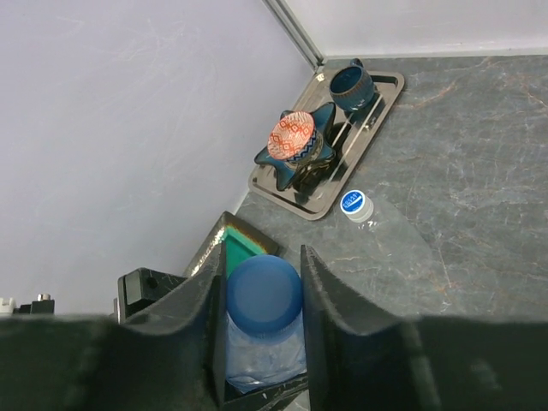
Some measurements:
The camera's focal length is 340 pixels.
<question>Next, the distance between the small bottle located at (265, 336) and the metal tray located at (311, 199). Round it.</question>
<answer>56 centimetres</answer>
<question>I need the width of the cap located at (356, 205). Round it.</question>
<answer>4 centimetres</answer>
